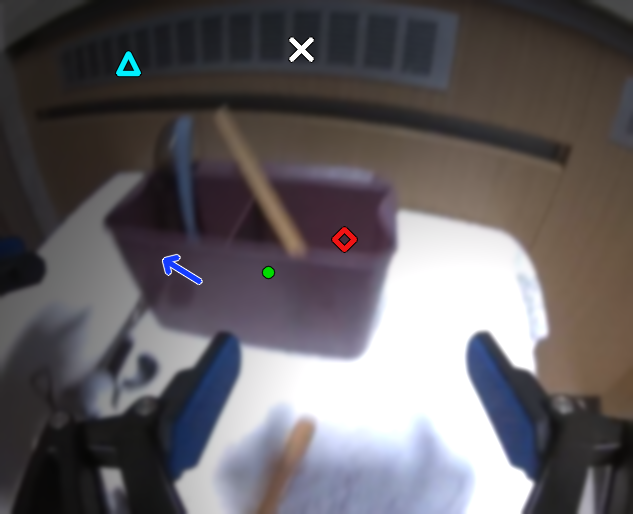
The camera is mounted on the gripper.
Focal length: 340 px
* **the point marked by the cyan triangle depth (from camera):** 13.5 inches
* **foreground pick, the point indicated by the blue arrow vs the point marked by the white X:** the point indicated by the blue arrow
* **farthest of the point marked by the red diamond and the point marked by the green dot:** the point marked by the red diamond
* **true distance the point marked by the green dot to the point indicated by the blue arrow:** 2.6 inches
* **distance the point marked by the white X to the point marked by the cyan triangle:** 9.8 inches
